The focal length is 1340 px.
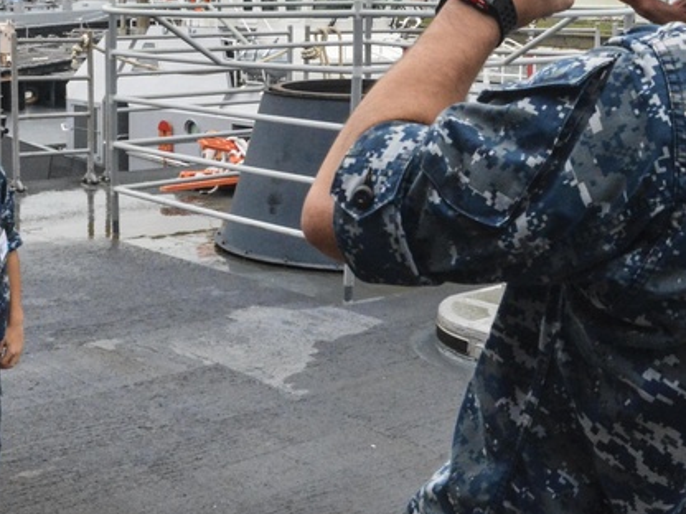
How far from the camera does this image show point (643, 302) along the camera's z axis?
119 cm

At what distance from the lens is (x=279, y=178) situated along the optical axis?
7.10m

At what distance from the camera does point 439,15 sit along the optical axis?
1.36 metres

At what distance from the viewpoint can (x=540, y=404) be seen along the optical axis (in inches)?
52.0

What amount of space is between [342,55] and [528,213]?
1580 centimetres

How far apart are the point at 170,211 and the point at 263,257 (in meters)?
2.07

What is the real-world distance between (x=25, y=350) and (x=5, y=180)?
205 cm

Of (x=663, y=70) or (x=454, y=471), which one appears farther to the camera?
(x=454, y=471)

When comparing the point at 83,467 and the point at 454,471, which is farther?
the point at 83,467

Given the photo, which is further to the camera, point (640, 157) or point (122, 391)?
point (122, 391)

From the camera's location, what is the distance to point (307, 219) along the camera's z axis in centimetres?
131

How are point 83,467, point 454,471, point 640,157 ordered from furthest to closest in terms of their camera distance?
point 83,467, point 454,471, point 640,157

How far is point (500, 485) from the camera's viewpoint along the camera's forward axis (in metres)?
1.36

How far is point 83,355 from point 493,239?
4.79 m

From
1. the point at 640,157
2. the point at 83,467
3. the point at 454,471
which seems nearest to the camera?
the point at 640,157

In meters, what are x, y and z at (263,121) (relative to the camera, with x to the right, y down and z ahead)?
(-0.44, -0.75, 7.30)

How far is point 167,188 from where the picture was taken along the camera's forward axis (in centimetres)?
1079

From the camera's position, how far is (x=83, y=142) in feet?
70.8

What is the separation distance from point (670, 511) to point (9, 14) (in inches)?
2342

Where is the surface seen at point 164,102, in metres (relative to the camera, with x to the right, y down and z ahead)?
(-1.13, -0.98, 8.39)

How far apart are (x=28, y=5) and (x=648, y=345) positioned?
68.7 m

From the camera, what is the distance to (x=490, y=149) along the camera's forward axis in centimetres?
115

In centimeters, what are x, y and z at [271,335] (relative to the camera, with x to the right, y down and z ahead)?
(-33, 35, 610)
